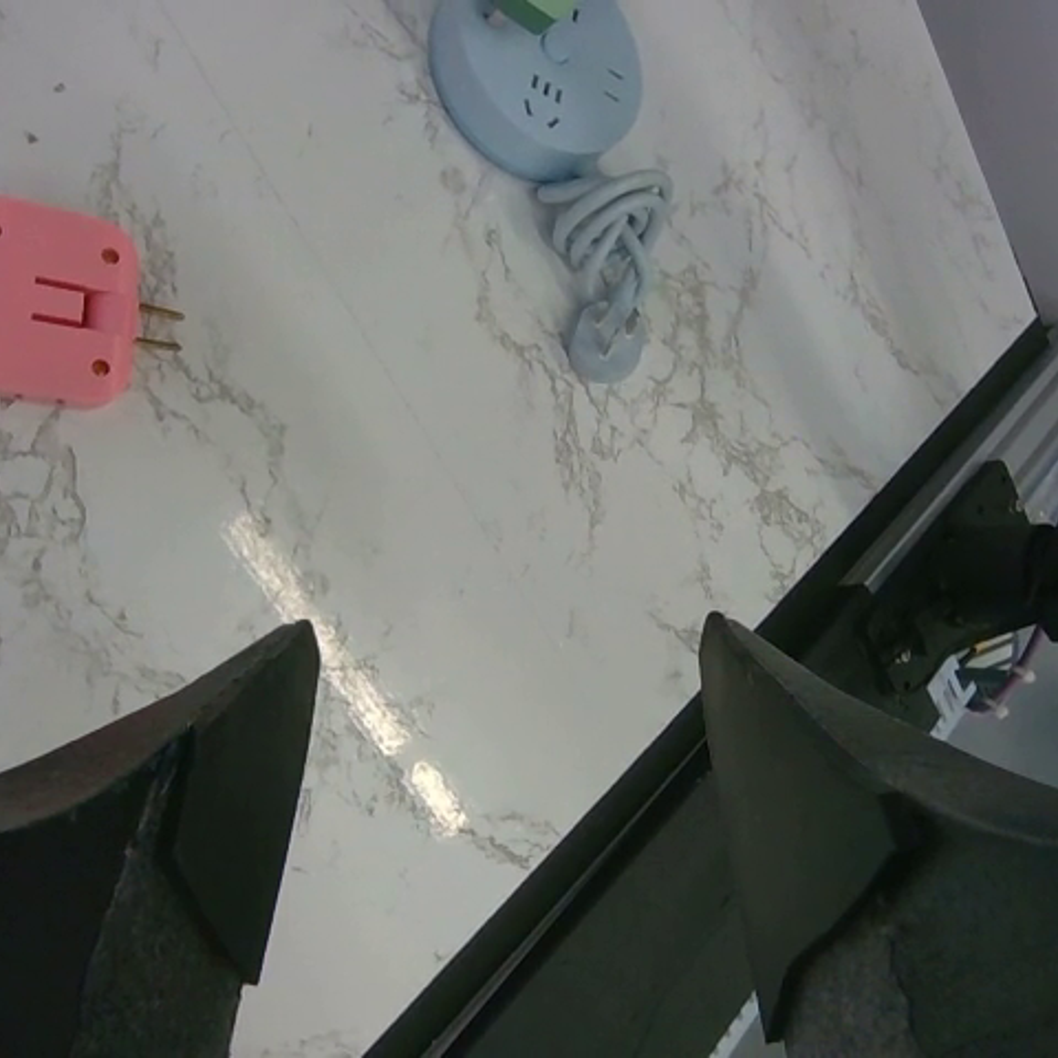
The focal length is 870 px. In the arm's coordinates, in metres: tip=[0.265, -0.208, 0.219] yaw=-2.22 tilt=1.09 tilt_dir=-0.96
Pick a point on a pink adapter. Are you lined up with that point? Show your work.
Pink adapter: pixel (45, 307)
Spot straight below the gripper: (232, 639)
Error right in the image ≈ -0.071 m
Error up in the image ≈ 0.110 m
Image right, in the arm's axes = (cos(yaw), sin(yaw)) = (cos(-2.22), sin(-2.22)) = (-0.605, -0.797)
Image up, in the arm's axes = (-sin(yaw), cos(yaw)) = (0.797, -0.605)
Move = error right × image right + error up × image up = -0.071 × (-0.605, -0.797) + 0.110 × (0.797, -0.605) = (0.131, -0.010) m
New position = tip + move = (0.265, -0.208) + (0.131, -0.010) = (0.396, -0.218) m
Length of the move = √(0.131² + (-0.010)²) = 0.131 m
Lined up (within 0.02 m)? 0.131 ≥ 0.02, so no
